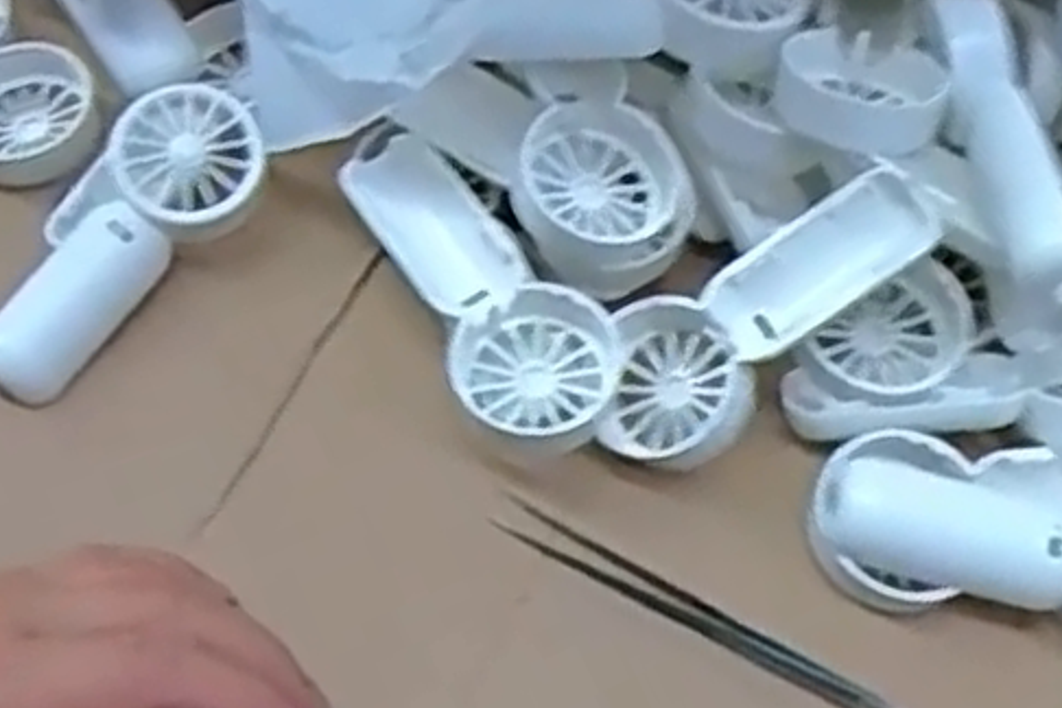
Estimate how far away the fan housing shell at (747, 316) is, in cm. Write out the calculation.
Endpoints: (601, 445), (892, 167)
True span ≈ 11.4 cm
Span in pixels = √((892 - 601)² + (445 - 167)²) = 402 px
Focal length ≈ 1450 px
Distance from the camera = focal length × true span / span in pixels = 1450 × 11.4 / 402 = 41.1 cm
